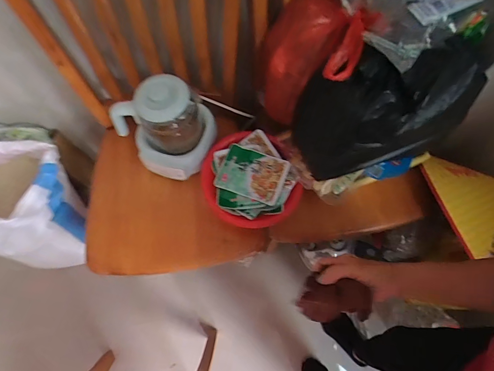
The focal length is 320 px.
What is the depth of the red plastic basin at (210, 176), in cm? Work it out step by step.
Edge pixels: (212, 146), (283, 220)
True span ~ 23.6 cm
Span in the image = sqrt((283 - 212)**2 + (220 - 146)**2) = 103 px
Depth = focal length * true span / span in the image = 320 * 23.6 / 103 = 73.3 cm
